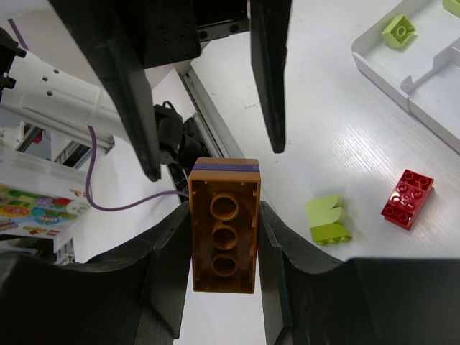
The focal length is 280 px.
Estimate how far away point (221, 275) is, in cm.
13.8
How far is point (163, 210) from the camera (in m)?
0.617
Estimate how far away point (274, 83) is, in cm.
13.2
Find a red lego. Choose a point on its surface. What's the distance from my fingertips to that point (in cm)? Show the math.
Where the fingertips would meet: pixel (225, 206), depth ≈ 14.9 cm
Red lego: pixel (411, 193), depth ≈ 32.5 cm
Ahead = object depth - fingertip depth = 32.5 - 14.9 = 17.6 cm
Right of the fingertips ≈ 21.0 cm
Down from the fingertips ≈ 0.8 cm
Straight-line distance = sqrt(ahead^2 + right^2 + down^2) = sqrt(17.6^2 + 21.0^2 + 0.8^2) = 27.4 cm
